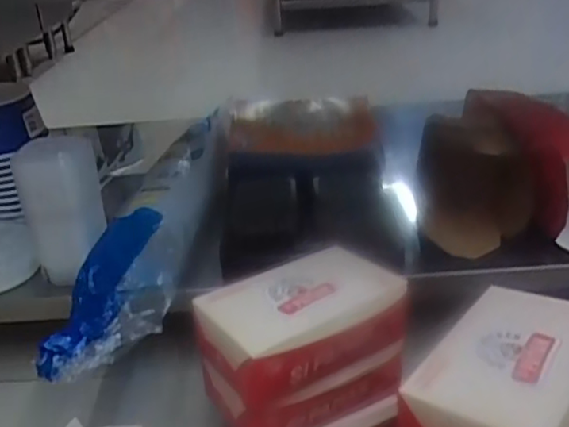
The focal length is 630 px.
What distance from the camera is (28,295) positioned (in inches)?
29.02

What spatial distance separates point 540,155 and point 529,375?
39.3 cm

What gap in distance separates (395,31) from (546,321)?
238.7 cm

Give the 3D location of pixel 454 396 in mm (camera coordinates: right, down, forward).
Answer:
(125, 134, 468)

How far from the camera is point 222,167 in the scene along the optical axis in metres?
0.845

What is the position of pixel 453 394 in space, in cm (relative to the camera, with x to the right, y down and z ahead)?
(12.5, 13.4, 47.1)

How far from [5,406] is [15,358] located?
6.0cm

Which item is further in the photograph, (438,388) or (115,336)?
(115,336)

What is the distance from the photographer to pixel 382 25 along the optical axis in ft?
8.895

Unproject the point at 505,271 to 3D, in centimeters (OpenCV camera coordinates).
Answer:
(25.3, 6.6, 73.2)

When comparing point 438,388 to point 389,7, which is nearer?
point 438,388

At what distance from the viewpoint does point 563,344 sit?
1.648 ft

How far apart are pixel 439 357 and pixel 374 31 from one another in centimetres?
233.9

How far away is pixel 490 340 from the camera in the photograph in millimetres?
517

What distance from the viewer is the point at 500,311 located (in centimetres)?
55.0

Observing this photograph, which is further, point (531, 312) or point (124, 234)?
point (124, 234)

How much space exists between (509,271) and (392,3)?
2230 millimetres

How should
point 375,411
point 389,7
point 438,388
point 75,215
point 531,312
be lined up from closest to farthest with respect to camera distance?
point 438,388 < point 531,312 < point 375,411 < point 75,215 < point 389,7

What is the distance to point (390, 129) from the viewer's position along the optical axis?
1.197m

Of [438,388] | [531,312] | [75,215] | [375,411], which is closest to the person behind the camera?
[438,388]

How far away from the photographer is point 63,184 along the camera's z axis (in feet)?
2.263

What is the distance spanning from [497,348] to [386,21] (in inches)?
94.38

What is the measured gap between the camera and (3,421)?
0.761 metres
